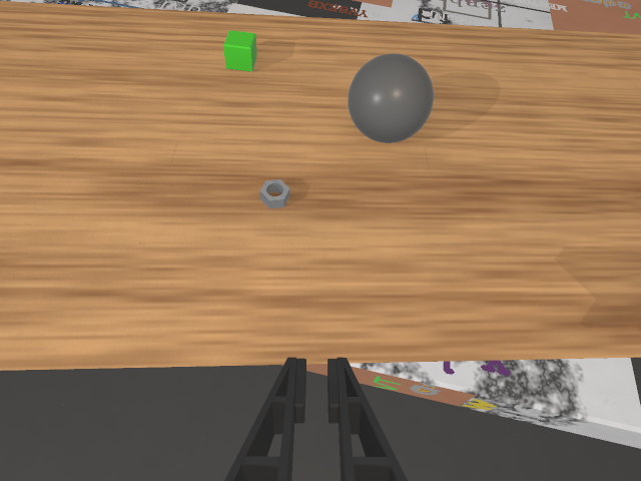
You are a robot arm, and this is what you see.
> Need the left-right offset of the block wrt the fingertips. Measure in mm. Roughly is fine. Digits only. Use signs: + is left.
+58
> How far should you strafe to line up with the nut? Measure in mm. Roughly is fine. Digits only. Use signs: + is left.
+27
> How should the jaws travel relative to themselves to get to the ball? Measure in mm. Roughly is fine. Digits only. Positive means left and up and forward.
(-44, +43, +181)
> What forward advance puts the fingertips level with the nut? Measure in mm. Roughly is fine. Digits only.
166
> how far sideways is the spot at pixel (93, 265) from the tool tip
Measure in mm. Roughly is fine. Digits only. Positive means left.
+123
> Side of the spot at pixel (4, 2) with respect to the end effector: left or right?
left
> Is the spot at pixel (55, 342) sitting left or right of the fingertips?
left
